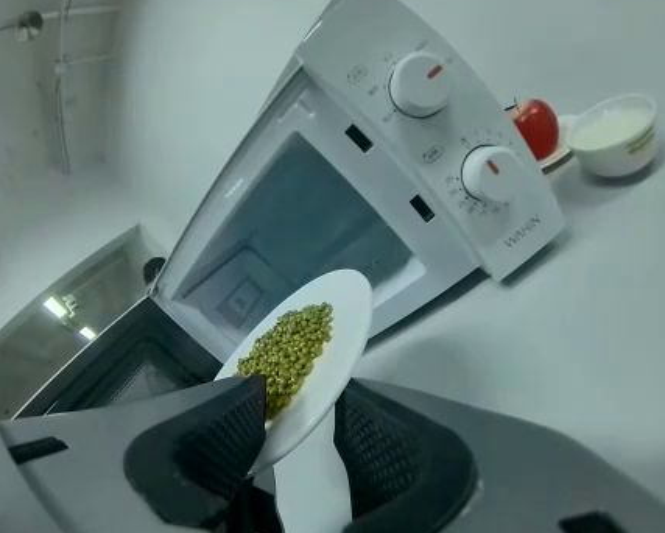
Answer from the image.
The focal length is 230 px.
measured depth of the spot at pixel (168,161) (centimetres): 148.9
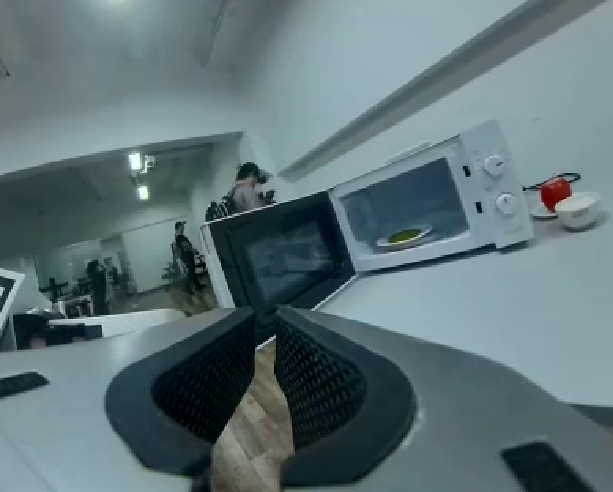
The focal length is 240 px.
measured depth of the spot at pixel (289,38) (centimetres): 165.8
